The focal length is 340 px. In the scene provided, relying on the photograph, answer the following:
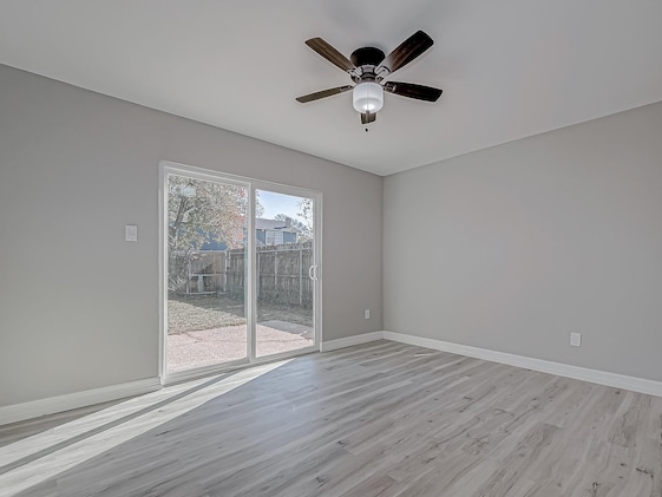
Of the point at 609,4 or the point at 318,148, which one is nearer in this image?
the point at 609,4

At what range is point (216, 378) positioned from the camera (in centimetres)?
342

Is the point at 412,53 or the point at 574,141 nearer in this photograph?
the point at 412,53

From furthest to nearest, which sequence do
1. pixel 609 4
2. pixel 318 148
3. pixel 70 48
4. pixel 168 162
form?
pixel 318 148
pixel 168 162
pixel 70 48
pixel 609 4

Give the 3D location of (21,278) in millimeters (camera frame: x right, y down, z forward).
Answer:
(-2274, 217, 2582)

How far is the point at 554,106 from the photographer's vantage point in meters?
3.08

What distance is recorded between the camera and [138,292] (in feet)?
10.2

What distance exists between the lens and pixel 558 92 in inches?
111

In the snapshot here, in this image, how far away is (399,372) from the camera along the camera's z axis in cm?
358

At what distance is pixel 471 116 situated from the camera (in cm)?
329

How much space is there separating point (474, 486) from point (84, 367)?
9.60 feet

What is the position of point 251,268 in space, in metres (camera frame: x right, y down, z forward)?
(-0.87, 0.22, 3.84)

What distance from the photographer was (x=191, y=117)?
11.1 ft

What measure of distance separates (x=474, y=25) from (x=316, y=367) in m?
3.30

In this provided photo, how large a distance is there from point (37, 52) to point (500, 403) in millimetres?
4299

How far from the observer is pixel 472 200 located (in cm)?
427

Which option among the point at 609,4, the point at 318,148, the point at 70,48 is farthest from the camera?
the point at 318,148

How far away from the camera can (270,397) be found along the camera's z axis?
9.65ft

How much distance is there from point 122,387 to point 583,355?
4.28m

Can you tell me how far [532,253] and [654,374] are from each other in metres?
1.44

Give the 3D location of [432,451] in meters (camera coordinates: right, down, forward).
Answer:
(0.62, 1.24, 2.09)

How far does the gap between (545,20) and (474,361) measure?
333 cm

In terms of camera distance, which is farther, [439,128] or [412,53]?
[439,128]
